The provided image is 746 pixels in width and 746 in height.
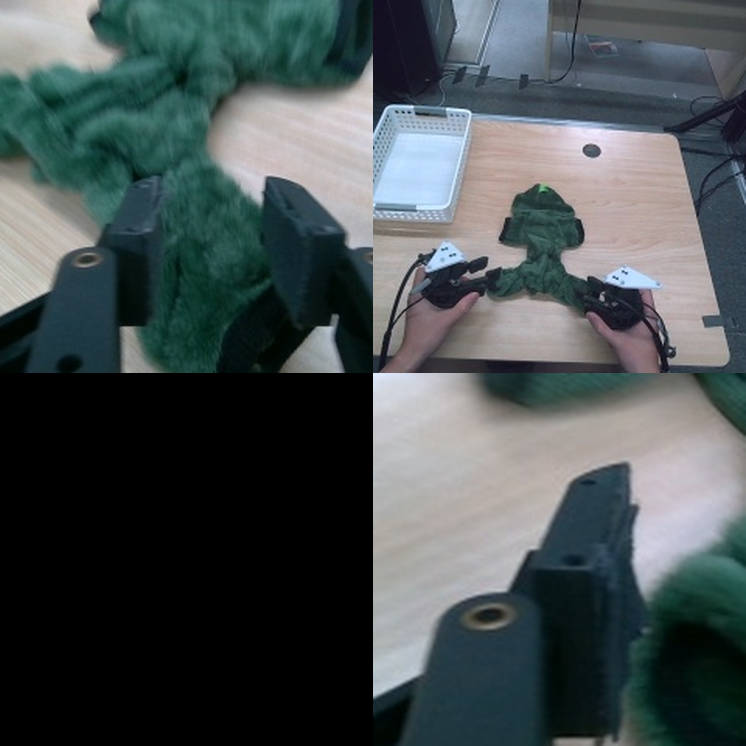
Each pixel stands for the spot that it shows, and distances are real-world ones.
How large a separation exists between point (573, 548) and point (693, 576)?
56mm

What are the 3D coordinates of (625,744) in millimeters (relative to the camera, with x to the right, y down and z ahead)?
(14, 38, 129)

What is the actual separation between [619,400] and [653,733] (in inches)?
3.85

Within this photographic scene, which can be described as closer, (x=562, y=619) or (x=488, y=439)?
(x=562, y=619)

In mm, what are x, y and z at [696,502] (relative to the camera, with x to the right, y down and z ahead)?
(37, -15, 164)

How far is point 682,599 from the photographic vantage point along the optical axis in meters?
0.13

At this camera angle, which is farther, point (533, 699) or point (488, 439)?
point (488, 439)

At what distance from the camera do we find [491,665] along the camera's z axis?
67 mm

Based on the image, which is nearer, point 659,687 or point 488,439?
point 659,687

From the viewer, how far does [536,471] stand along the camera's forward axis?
6.39 inches

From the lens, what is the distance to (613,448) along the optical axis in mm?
170

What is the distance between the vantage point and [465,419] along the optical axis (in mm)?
168

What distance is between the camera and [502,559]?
14.8 cm

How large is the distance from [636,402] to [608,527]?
0.353 ft

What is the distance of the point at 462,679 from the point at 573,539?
0.079 feet

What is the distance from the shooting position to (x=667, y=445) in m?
0.17

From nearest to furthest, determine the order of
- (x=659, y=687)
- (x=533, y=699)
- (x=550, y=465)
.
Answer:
1. (x=533, y=699)
2. (x=659, y=687)
3. (x=550, y=465)

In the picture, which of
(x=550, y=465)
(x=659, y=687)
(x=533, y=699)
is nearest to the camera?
(x=533, y=699)

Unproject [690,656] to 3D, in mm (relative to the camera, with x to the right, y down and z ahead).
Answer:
(28, 21, 132)

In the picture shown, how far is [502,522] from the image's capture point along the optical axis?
15.4 centimetres

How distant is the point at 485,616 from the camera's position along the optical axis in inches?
2.95

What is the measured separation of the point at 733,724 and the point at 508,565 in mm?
62
